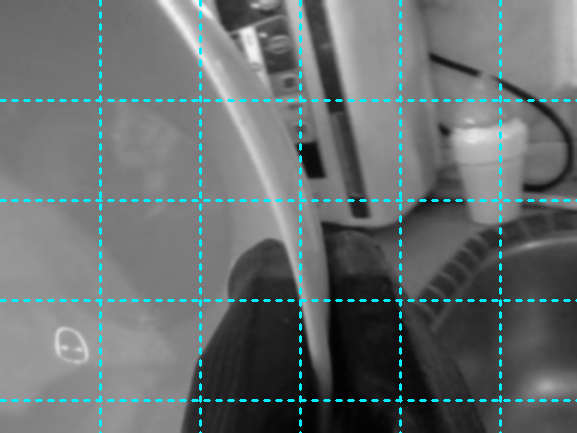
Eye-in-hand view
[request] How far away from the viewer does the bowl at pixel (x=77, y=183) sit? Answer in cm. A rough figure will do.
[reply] 12 centimeters.
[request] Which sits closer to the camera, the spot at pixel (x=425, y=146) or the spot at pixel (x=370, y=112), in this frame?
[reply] The spot at pixel (x=370, y=112).
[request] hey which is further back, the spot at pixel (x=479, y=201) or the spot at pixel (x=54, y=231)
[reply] The spot at pixel (x=479, y=201).
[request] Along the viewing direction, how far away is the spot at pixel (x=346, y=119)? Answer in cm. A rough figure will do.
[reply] 35 centimeters.
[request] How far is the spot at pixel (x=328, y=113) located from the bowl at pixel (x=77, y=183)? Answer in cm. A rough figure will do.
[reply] 26 centimeters.
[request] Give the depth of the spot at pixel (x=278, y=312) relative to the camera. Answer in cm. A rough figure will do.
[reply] 6 centimeters.
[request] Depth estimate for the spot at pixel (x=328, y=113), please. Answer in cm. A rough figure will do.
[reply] 36 centimeters.
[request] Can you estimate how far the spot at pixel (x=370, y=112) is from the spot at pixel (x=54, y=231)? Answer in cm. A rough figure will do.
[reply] 27 centimeters.
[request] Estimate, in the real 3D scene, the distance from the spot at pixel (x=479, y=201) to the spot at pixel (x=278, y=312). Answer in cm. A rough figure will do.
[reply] 35 centimeters.
